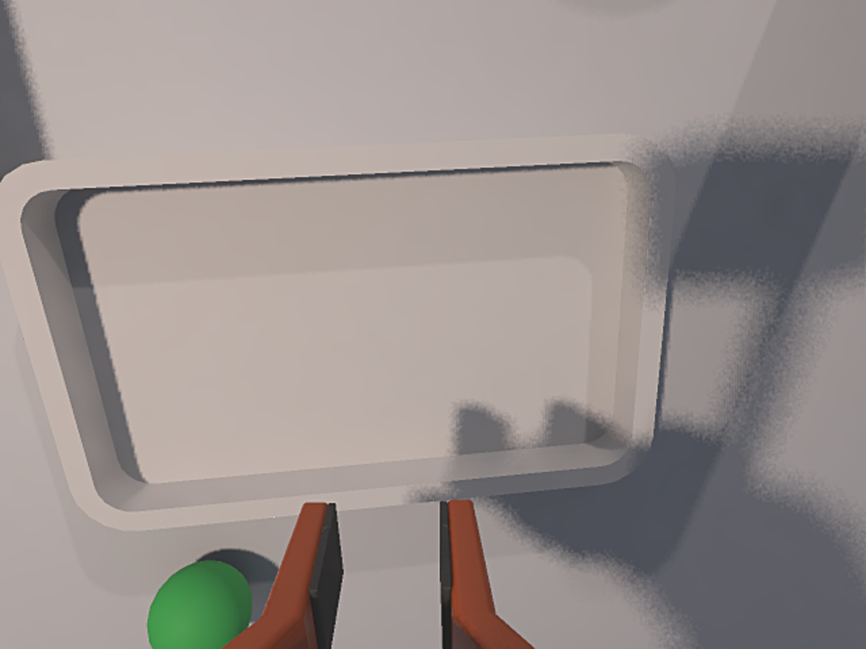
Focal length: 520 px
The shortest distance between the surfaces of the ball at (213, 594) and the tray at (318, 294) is 1.1 inches.
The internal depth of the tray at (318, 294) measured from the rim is 0.7 inches.
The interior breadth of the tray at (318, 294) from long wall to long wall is 4.5 inches.
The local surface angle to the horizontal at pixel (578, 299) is 0 degrees.
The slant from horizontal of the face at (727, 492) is 0 degrees.
